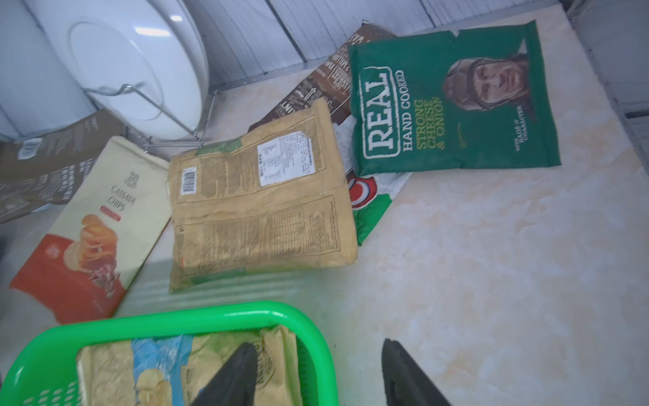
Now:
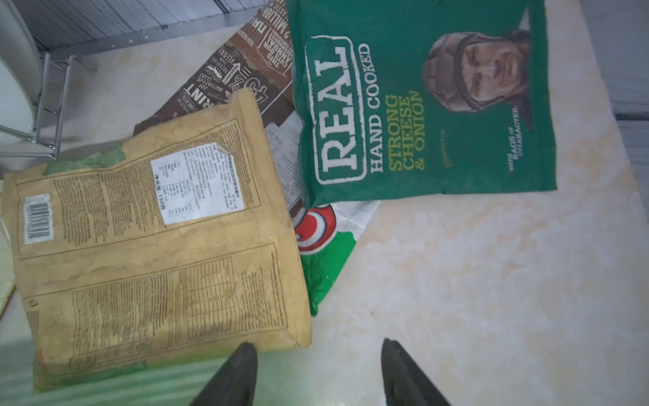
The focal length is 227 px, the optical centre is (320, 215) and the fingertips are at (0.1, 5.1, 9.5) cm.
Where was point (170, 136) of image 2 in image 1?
[271, 129]
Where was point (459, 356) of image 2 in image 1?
[477, 292]
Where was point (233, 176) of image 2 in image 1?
[309, 151]
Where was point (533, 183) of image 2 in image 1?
[539, 160]
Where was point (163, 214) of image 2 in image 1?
[260, 179]
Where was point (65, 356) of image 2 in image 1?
[196, 262]
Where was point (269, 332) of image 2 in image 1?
[327, 254]
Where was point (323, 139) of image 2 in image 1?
[370, 129]
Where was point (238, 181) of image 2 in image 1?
[312, 154]
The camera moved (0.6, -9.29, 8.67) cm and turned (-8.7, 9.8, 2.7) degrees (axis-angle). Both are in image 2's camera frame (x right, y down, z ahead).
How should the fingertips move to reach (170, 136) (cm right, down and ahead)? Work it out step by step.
In image 1: (271, 129)
Lens distortion: small, but non-square pixels can throw off triangulation
Depth by eye ≈ 20.6 cm
Right of the camera ≈ -13.6 cm
Down from the camera ≈ -6.7 cm
From the fingertips = (right, down, depth) − fingertips = (-13.6, -6.7, 20.6) − (0.1, 5.1, 9.5) = (-13.7, -11.8, 11.1) cm
Between the fingers? no
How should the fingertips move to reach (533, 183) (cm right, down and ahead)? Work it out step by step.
In image 1: (539, 160)
Lens distortion: small
Without the rotation = (539, 160) rotated by (8.7, -9.8, -2.7) degrees = (479, 123)
Shift in y = 123 − 183 = -60 px
Pixels from centre = 123 − 215 = -92 px
Depth = (focal length × move down − pixels from centre × move ahead) ÷ shift = (227 × (-9.29) − (-92) × 8.67) ÷ (-60) = (-2108.83 − (-797.64)) ÷ (-60) = -1311.19 ÷ (-60) = 21.9 cm
Right of the camera = (x − centre x) × depth ÷ focal length = (533 − 320) × 21.9 ÷ 227 = 20.5 cm
Down from the camera = (y − centre y) × depth ÷ focal length = (183 − 215) × 21.9 ÷ 227 = -3.1 cm
From the fingertips = (right, down, depth) − fingertips = (20.5, -3.1, 21.9) − (0.1, 5.1, 9.5) = (20.4, -8.2, 12.4) cm
Between the fingers? no
